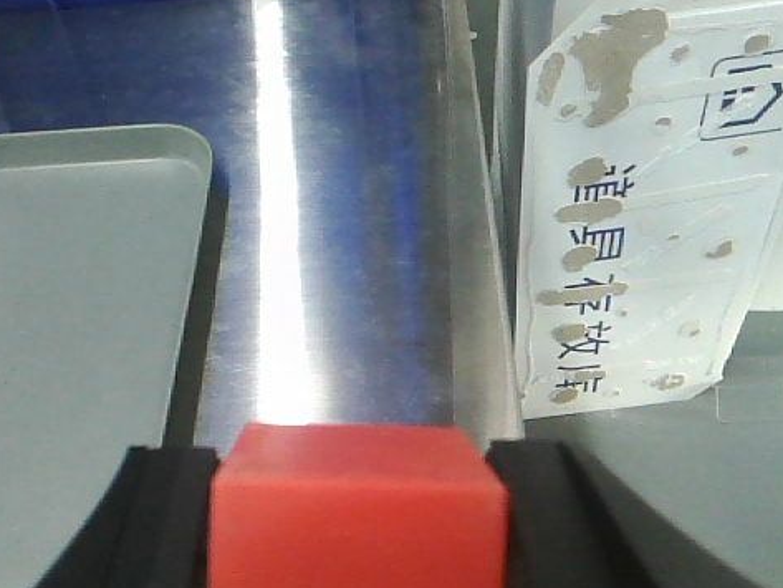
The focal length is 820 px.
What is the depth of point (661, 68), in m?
0.78
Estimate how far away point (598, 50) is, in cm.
76.2
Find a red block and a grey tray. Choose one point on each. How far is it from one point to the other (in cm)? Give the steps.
Red block: at (356, 560), depth ~ 9.1 cm
Grey tray: at (7, 275), depth ~ 38.3 cm
Gap in the image plane ~ 16.4 cm
Depth gap = 38.3 - 9.1 = 29.2 cm
Distance = sqrt(gap in the image plane**2 + depth gap**2) = sqrt(16.4**2 + 29.2**2) = 33.5 cm
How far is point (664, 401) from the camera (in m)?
1.18
